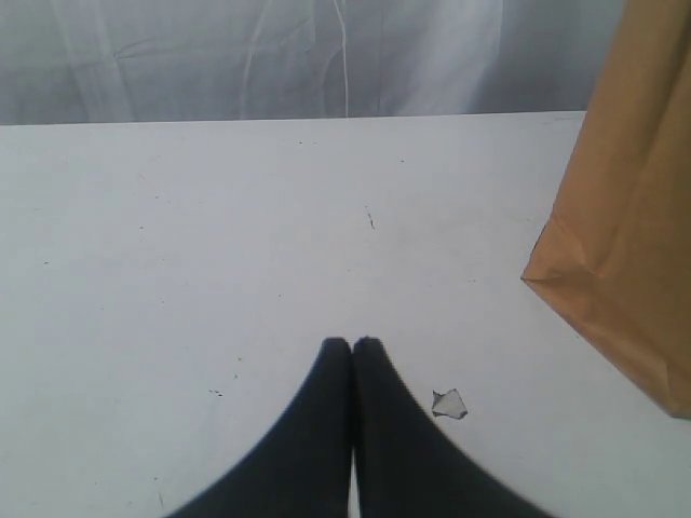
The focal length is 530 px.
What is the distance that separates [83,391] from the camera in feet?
1.052

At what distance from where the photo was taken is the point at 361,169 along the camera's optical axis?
590mm

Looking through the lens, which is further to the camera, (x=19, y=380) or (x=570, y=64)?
(x=570, y=64)

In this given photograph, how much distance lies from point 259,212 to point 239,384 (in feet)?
0.697

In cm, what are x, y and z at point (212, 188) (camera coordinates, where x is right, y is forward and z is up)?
(-13.5, 54.6, 4.8)

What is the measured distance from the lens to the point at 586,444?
11.67 inches

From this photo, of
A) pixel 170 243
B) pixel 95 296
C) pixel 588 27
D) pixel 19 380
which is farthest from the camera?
pixel 588 27

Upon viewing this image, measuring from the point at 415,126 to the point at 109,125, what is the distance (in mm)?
392

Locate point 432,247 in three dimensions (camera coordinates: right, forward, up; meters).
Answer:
(0.077, 0.460, -0.011)

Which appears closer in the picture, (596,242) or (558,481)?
(558,481)

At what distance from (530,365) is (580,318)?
0.057 m

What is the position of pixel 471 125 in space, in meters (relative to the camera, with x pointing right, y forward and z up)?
(0.170, 0.709, 0.146)

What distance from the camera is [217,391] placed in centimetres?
32.2

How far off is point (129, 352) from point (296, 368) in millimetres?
110

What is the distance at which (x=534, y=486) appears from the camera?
274 mm

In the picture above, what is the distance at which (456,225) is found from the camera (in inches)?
19.42

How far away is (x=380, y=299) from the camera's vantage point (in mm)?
399

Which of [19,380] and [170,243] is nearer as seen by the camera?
[19,380]

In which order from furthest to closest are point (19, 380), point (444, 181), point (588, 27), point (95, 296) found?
1. point (588, 27)
2. point (444, 181)
3. point (95, 296)
4. point (19, 380)

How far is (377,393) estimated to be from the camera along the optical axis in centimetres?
9.1

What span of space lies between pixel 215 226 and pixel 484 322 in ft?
0.821

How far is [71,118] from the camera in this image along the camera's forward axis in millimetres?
758

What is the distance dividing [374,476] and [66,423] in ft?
0.957
